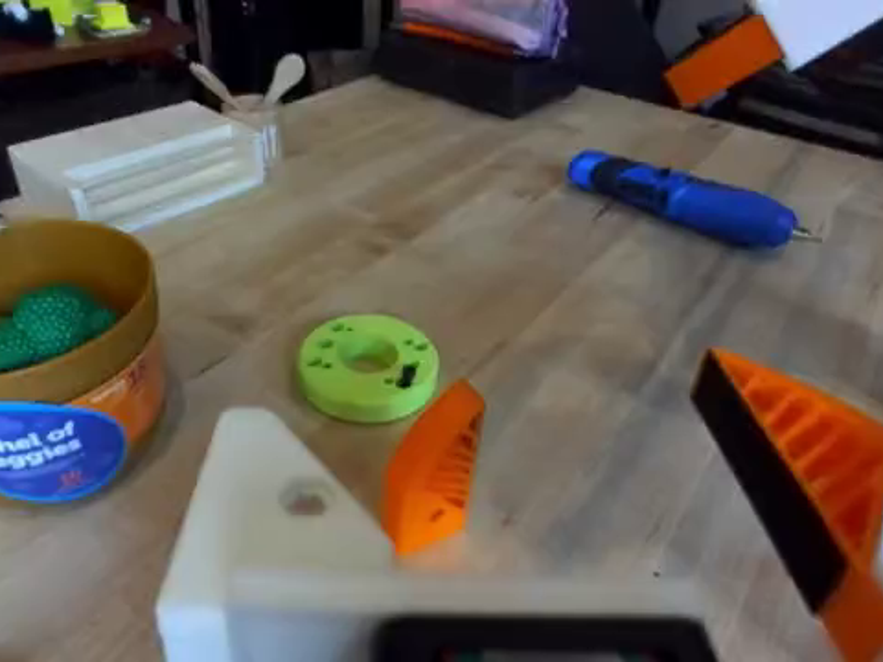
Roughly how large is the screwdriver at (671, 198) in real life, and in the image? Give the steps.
Physical size ≈ 22.6 cm
Opposite edges: (569, 171), (813, 236)
Size in pixels = √((813 − 569)² + (236 − 171)²) = 253 px
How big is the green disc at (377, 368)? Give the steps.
Physical size ≈ 8.5 cm
Opposite edges: (298, 368), (438, 368)
Size in pixels = 438 − 298 = 140 px
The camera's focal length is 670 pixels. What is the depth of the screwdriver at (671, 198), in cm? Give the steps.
Depth = focal length × physical size ÷ size in pixels = 670 × 22.6 ÷ 253 = 59.8 cm
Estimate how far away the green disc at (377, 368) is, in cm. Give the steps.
Depth = focal length × physical size ÷ size in pixels = 670 × 8.5 ÷ 140 = 40.7 cm
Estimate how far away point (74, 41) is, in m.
1.255
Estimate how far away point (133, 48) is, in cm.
133.1
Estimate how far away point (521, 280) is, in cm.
53.3
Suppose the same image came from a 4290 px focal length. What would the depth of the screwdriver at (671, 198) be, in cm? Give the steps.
Depth = focal length × physical size ÷ size in pixels = 4290 × 22.6 ÷ 253 = 383.2 cm
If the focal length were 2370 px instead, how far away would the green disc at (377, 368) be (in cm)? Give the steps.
Depth = focal length × physical size ÷ size in pixels = 2370 × 8.5 ÷ 140 = 143.9 cm
